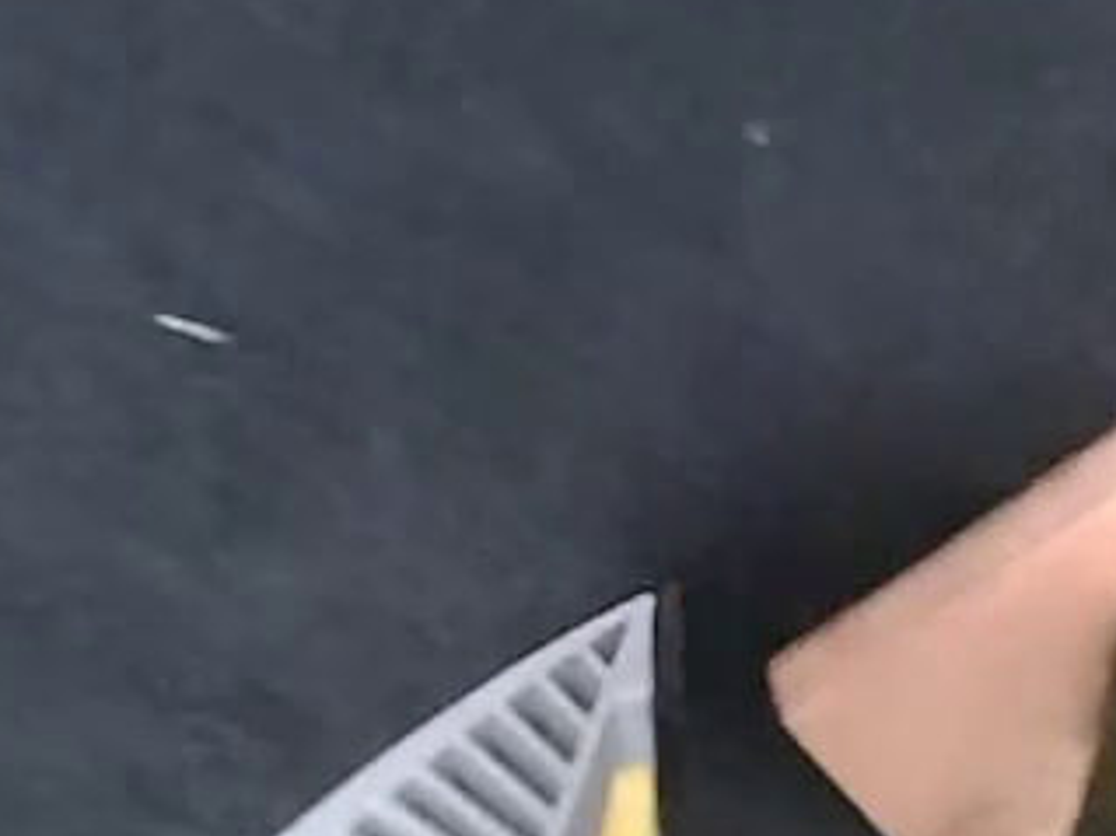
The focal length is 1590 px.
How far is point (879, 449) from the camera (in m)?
0.117
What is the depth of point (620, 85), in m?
0.106
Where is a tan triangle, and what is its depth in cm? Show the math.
Location: (949, 697)
Opposite edges: (831, 624), (1102, 706)
Apparent size = √((1102 − 831)² + (706 − 624)²) = 283 px
Physical size ≈ 2.3 cm
Distance = focal length × physical size / apparent size = 1590 × 2.3 / 283 = 12.9 cm
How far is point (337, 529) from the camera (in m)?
0.117
